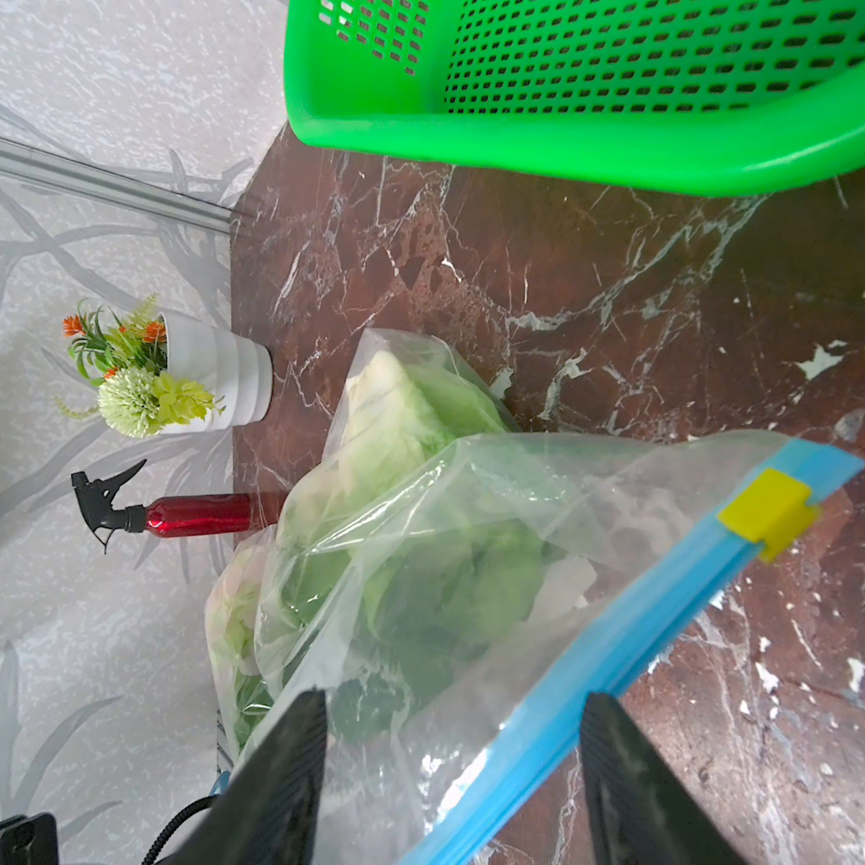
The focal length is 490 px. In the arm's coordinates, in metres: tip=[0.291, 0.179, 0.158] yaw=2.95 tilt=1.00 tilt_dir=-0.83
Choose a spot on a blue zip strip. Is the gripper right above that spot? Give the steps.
Blue zip strip: pixel (597, 671)
Spot straight below the gripper: (753, 596)
Offset right in the picture ≈ 0.012 m (as if seen from straight overhead; perspective puts the point's pixel left of the landing spot)
Offset up in the picture ≈ 0.004 m
Picture right, in the arm's axes = (cos(yaw), sin(yaw)) = (cos(2.95), sin(2.95)) = (-0.982, 0.190)
Picture up, in the arm's axes = (-sin(yaw), cos(yaw)) = (-0.190, -0.982)
Move = offset right * picture right + offset up * picture up = 0.012 * (-0.982, 0.190) + 0.004 * (-0.190, -0.982) = (-0.013, -0.002) m
Goal = tip + move = (0.291, 0.179) + (-0.013, -0.002) = (0.278, 0.177) m
Distance to move = sqrt((-0.013)^2 + (-0.002)^2) = 0.013 m
Lined up (within 0.02 m)? 0.013 < 0.02, so yes
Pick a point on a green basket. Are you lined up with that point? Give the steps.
Green basket: pixel (553, 61)
Spot straight below the gripper: (753, 596)
Offset right in the picture ≈ -0.085 m
Offset up in the picture ≈ 0.250 m
Picture right, in the arm's axes = (cos(yaw), sin(yaw)) = (cos(2.95), sin(2.95)) = (-0.982, 0.190)
Picture up, in the arm's axes = (-sin(yaw), cos(yaw)) = (-0.190, -0.982)
Move = offset right * picture right + offset up * picture up = -0.085 * (-0.982, 0.190) + 0.250 * (-0.190, -0.982) = (0.036, -0.262) m
Goal = tip + move = (0.291, 0.179) + (0.036, -0.262) = (0.327, -0.083) m
Distance to move = sqrt(0.036^2 + (-0.262)^2) = 0.264 m
Lined up (within 0.02 m)? 0.264 >= 0.02, so no
